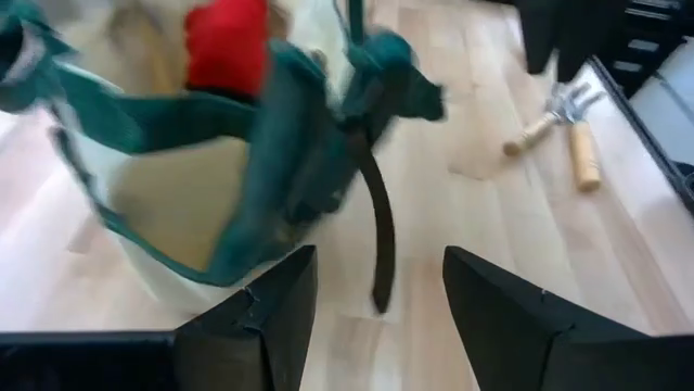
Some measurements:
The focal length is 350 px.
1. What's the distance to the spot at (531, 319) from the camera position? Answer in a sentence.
The range from the camera to the spot at (531, 319) is 6.3 cm.
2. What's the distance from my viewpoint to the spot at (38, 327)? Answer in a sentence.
The distance from the camera to the spot at (38, 327) is 18.5 cm.
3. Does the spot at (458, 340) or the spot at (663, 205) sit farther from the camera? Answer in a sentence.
Of the two, the spot at (458, 340) and the spot at (663, 205), the farther is the spot at (663, 205).
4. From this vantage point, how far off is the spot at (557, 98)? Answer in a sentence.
The distance between the lens and the spot at (557, 98) is 42.2 cm.
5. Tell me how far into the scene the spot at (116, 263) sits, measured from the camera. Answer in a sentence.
The spot at (116, 263) has a depth from the camera of 21.2 cm.
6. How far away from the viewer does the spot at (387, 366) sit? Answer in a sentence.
From the look of it, the spot at (387, 366) is 19.6 cm from the camera.
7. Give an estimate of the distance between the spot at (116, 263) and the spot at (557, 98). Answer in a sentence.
The spot at (116, 263) and the spot at (557, 98) sit about 47.5 cm from each other.
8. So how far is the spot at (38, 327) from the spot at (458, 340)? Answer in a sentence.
Measured point to point, the spot at (38, 327) and the spot at (458, 340) are 23.3 cm apart.
